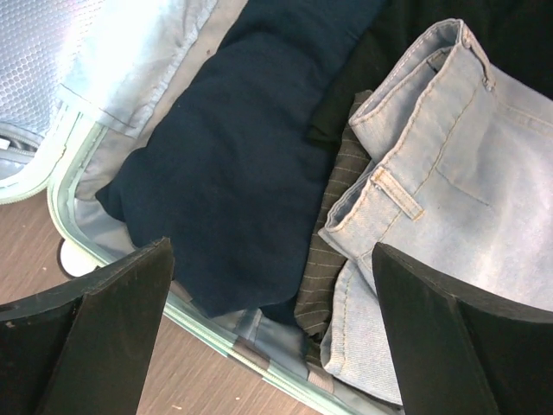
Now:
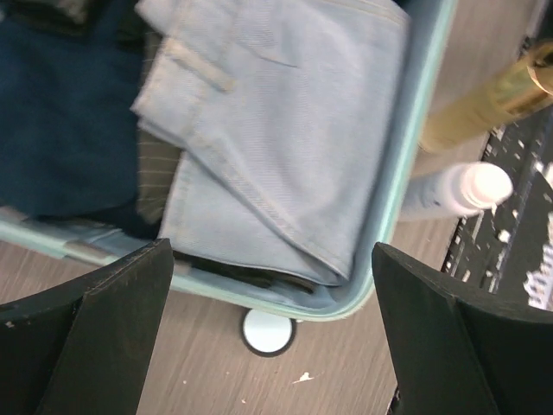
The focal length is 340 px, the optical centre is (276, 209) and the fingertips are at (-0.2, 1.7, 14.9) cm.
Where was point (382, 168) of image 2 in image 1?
out of view
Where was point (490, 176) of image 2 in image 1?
out of view
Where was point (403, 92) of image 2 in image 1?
out of view
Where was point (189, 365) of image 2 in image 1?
out of view
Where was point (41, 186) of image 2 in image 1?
[222, 283]
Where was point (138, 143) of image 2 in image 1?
[311, 249]
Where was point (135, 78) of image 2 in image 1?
[318, 177]
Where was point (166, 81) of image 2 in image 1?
[365, 210]
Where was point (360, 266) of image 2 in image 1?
out of view
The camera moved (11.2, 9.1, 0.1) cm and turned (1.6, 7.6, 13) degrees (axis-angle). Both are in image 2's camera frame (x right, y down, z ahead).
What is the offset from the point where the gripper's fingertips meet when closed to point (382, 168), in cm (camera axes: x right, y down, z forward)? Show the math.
Match in image 1: out of view, so can't triangulate
Estimated depth ≈ 29.7 cm
Right of the camera = (x − centre x) × depth ÷ focal length = (382 − 276) × 29.7 ÷ 340 = 9.3 cm
Down from the camera = (y − centre y) × depth ÷ focal length = (168 − 209) × 29.7 ÷ 340 = -3.6 cm
Offset = (right, down, depth) − fingertips = (9.3, -3.6, 29.7) − (-0.2, 1.7, 14.9) = (9.5, -5.3, 14.8) cm
Between the fingers? no
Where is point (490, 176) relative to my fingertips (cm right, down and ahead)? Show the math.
Match in image 1: out of view, so can't triangulate
Estimated depth ≈ 23.6 cm
Right of the camera = (x − centre x) × depth ÷ focal length = (490 − 276) × 23.6 ÷ 340 = 14.9 cm
Down from the camera = (y − centre y) × depth ÷ focal length = (176 − 209) × 23.6 ÷ 340 = -2.3 cm
Offset = (right, down, depth) − fingertips = (14.9, -2.3, 23.6) − (-0.2, 1.7, 14.9) = (15.1, -4.0, 8.7) cm
Between the fingers? no
